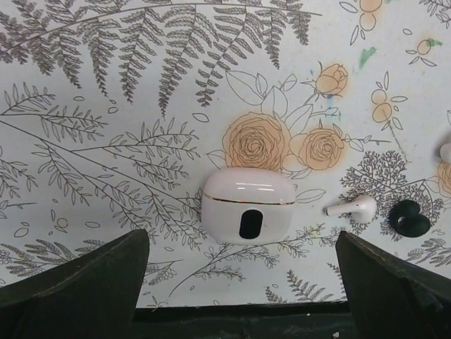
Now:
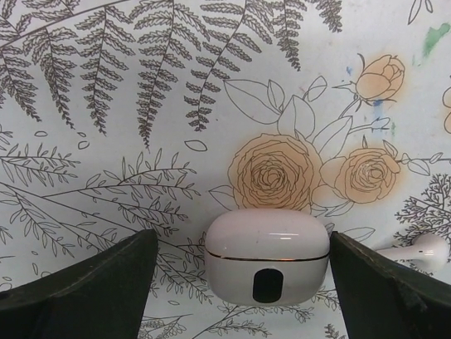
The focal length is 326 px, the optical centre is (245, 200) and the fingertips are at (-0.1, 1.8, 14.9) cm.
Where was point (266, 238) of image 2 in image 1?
[251, 187]
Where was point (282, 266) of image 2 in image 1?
[262, 208]
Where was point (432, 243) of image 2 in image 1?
[364, 201]
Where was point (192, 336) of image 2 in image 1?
[181, 280]
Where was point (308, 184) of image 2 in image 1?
[280, 153]
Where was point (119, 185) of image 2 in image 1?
[137, 145]
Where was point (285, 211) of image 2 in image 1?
[264, 170]
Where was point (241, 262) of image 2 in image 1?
[233, 203]
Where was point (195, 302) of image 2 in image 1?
[186, 248]
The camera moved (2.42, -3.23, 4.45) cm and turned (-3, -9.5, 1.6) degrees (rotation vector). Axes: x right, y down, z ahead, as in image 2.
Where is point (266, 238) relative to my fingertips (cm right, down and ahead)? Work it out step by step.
Same point in image 1: (251, 187)
Lens distortion: small
With the camera's turn undone = (251, 187) rotated by (3, 9.5, -1.6) degrees = (305, 169)
Shift in y = 169 − 238 = -69 px
Pixels from centre = 169 − 200 = -31 px
Depth = (focal length × move down − pixels from centre × move ahead) ÷ shift = (326 × (-3.23) − (-31) × 4.45) ÷ (-69) = (-1052.98 − (-137.95)) ÷ (-69) = -915.03 ÷ (-69) = 13.3 cm
Right of the camera = (x − centre x) × depth ÷ focal length = (266 − 245) × 13.3 ÷ 326 = 0.9 cm
Down from the camera = (y − centre y) × depth ÷ focal length = (238 − 200) × 13.3 ÷ 326 = 1.6 cm
From the fingertips = (right, down, depth) − fingertips = (0.9, 1.6, 13.3) − (-0.1, 1.8, 14.9) = (1.0, -0.2, -1.6) cm
Would the fingertips close on that exact spot? maybe
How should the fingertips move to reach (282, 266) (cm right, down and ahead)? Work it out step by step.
Same point in image 1: (262, 208)
Lens distortion: small
With the camera's turn undone = (262, 208) rotated by (3, 9.5, -1.6) degrees = (317, 190)
Shift in y = 190 − 266 = -76 px
Pixels from centre = 190 − 200 = -10 px
Depth = (focal length × move down − pixels from centre × move ahead) ÷ shift = (326 × (-3.23) − (-10) × 4.45) ÷ (-76) = (-1052.98 − (-44.5)) ÷ (-76) = -1008.48 ÷ (-76) = 13.3 cm
Right of the camera = (x − centre x) × depth ÷ focal length = (282 − 245) × 13.3 ÷ 326 = 1.5 cm
Down from the camera = (y − centre y) × depth ÷ focal length = (266 − 200) × 13.3 ÷ 326 = 2.7 cm
From the fingertips = (right, down, depth) − fingertips = (1.5, 2.7, 13.3) − (-0.1, 1.8, 14.9) = (1.6, 0.9, -1.6) cm
Would the fingertips close on that exact spot? yes
